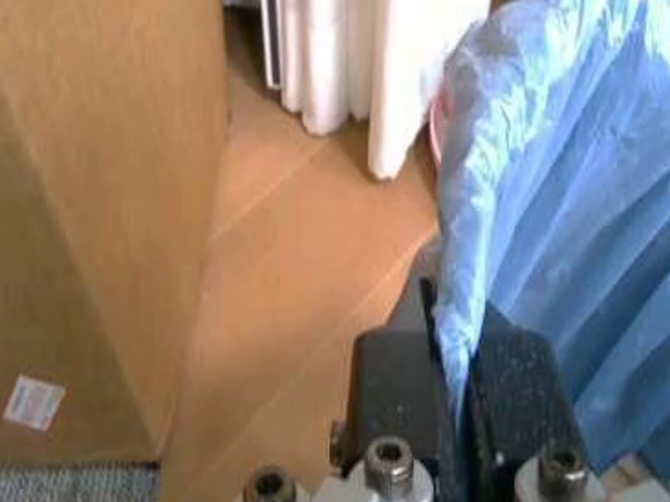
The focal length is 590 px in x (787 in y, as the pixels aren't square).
From the viewpoint of this photo, the spot at pixel (447, 21) is 57cm away.
Going straight from the spot at pixel (229, 110) to the spot at pixel (447, 21) covers 23cm.
The distance from the camera to the spot at pixel (97, 167) is 36cm.
The camera is separated from the spot at pixel (583, 2) by 14cm.
When the spot at pixel (229, 110) and the spot at pixel (407, 453) are compared by camera distance, the farther is the spot at pixel (229, 110).
